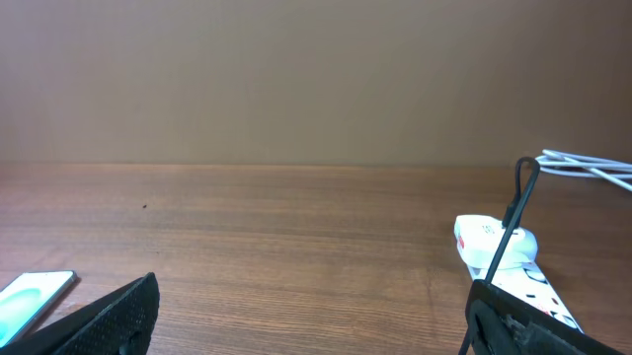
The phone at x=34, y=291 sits 41cm from the gripper's fingertips.
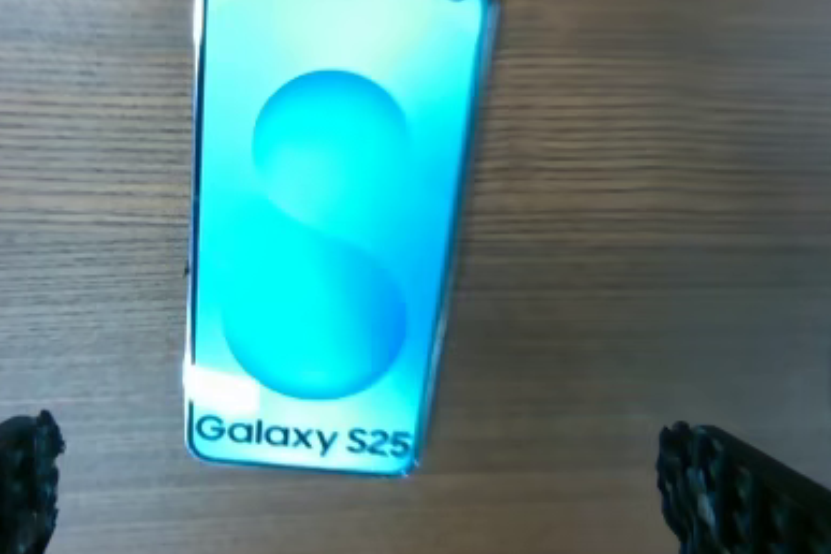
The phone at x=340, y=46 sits 10cm from the gripper's fingertips.
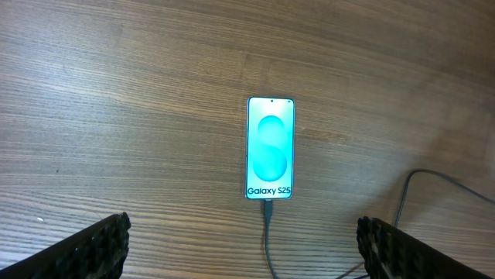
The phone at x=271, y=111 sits 27cm from the gripper's fingertips.
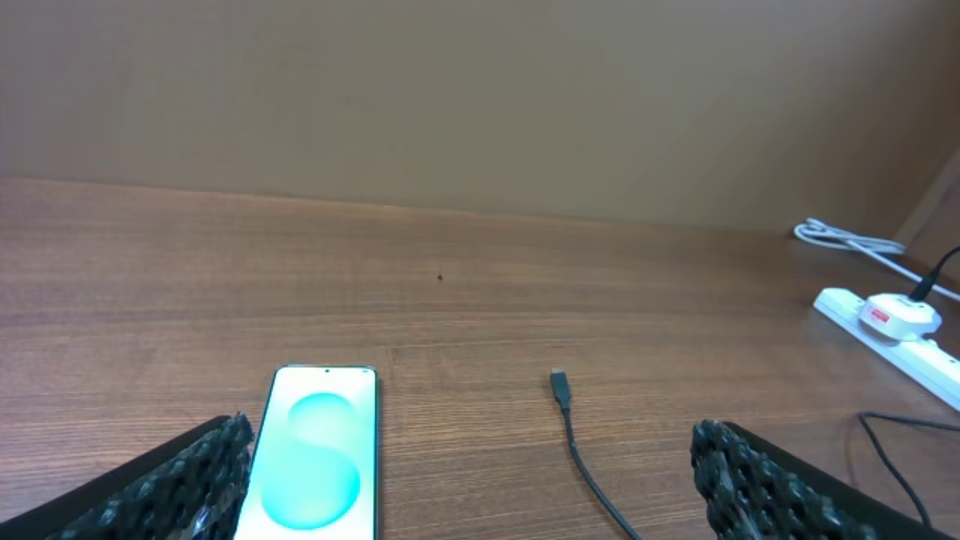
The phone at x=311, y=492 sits 20cm from the gripper's fingertips.
